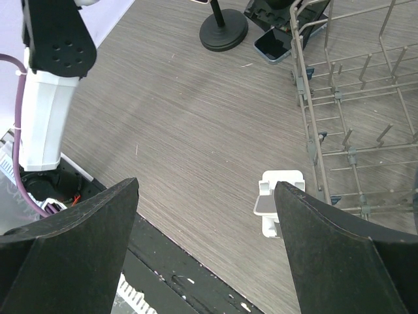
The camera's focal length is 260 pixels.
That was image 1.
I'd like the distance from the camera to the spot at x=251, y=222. Roughly 0.424 m
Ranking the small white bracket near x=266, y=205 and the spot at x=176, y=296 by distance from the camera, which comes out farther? The spot at x=176, y=296
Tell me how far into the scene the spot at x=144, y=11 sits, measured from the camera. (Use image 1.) Roughly 0.695 m
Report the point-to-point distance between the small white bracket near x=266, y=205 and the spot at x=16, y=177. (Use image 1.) Roughly 0.397 m
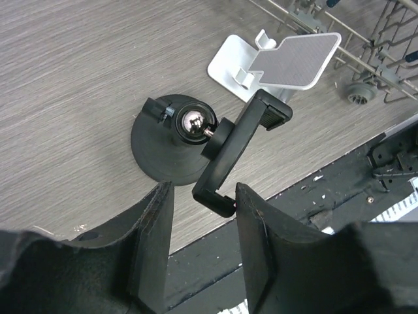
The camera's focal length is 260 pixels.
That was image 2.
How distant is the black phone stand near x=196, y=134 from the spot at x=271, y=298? Roughly 0.098 m
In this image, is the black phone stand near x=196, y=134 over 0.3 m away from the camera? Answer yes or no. No
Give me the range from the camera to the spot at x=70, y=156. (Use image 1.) Roughly 0.592 m
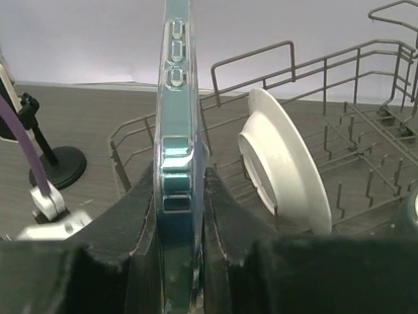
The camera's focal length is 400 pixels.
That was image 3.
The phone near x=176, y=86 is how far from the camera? Roughly 0.105 m
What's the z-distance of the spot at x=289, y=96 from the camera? Roughly 0.827 m
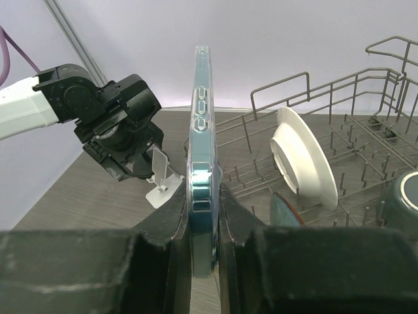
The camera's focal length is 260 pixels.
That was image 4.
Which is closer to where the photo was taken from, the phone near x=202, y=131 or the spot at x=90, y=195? The phone near x=202, y=131
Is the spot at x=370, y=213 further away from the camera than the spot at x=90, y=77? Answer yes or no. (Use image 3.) No
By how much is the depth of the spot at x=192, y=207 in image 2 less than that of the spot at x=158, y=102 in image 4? 0.091 m
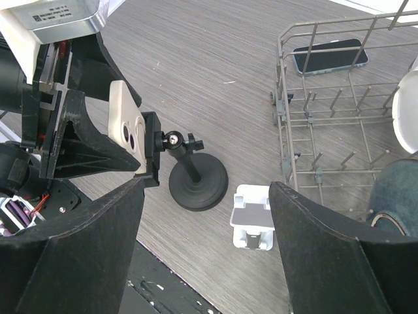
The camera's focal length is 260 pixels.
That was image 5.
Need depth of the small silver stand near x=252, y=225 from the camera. Roughly 0.326 m
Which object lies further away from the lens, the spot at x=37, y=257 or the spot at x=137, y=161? The spot at x=137, y=161
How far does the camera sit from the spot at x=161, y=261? Roughly 0.442 m
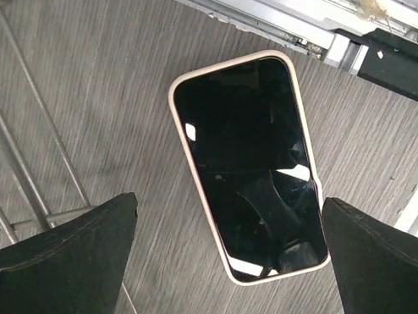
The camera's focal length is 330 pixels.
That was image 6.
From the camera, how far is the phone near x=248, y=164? Roughly 0.208 m
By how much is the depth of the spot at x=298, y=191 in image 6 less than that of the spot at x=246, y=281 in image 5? 0.200 m
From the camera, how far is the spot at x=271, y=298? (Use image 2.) Roughly 0.070 m
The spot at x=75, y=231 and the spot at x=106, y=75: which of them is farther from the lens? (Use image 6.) The spot at x=106, y=75
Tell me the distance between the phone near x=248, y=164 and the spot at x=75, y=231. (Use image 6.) Roughly 0.126 m
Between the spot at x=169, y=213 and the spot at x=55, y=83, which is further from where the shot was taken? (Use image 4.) The spot at x=55, y=83
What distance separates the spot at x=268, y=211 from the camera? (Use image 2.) Roughly 0.100 m
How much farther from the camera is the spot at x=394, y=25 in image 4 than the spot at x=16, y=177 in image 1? 0.153 m
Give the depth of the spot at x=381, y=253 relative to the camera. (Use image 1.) Roughly 0.057 m
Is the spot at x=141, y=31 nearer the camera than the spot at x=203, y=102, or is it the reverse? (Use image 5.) The spot at x=203, y=102
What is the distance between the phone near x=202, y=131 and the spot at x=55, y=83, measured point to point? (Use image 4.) Roughly 0.305 m
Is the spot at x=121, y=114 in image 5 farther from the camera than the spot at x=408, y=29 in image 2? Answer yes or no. No
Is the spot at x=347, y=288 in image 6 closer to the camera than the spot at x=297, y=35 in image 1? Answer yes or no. Yes
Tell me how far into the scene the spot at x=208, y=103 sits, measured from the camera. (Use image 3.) Roughly 0.847 m
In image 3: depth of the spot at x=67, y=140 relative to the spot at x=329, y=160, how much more Roughly 0.167 m
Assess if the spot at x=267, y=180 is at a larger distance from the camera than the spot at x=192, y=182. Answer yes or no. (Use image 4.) Yes
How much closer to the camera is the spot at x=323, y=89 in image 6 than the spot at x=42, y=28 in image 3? 0.733 m
